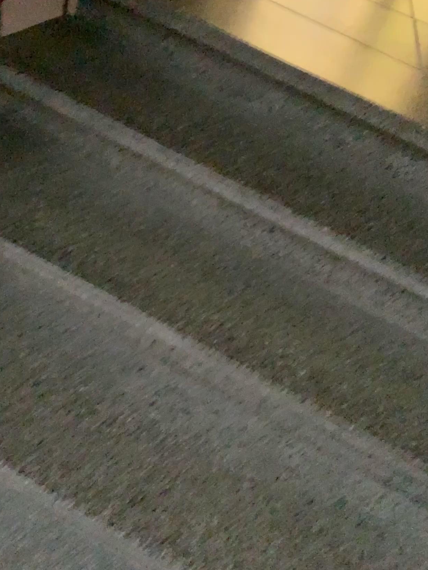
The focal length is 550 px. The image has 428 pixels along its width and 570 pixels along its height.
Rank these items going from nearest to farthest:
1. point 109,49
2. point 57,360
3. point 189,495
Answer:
point 189,495 → point 57,360 → point 109,49

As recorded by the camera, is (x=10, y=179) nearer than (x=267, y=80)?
Yes

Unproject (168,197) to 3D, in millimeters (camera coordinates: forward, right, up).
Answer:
(1282, -105, 205)

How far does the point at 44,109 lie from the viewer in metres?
1.26

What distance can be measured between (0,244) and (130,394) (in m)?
0.40

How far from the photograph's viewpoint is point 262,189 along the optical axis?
46.2 inches

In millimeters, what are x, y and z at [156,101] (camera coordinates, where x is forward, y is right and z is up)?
(1306, -139, 439)

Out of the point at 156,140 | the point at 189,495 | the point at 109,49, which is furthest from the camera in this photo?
the point at 109,49

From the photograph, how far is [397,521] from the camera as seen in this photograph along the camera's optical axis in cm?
108

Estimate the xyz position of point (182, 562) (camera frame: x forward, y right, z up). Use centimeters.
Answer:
(93, -5, -46)

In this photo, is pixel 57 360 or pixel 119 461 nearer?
pixel 119 461

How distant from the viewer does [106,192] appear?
1.26 m

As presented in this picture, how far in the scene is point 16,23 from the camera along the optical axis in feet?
7.22

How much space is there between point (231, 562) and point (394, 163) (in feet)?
3.11

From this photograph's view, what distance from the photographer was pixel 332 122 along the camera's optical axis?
1.33 m

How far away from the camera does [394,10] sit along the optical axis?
79.6 inches

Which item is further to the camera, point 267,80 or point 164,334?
point 267,80

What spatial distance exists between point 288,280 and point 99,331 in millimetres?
430

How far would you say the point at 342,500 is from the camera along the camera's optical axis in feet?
3.56

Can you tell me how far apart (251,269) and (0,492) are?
2.21 ft

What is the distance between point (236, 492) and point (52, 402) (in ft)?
1.25

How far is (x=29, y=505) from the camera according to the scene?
107 centimetres

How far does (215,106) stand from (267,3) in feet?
1.56
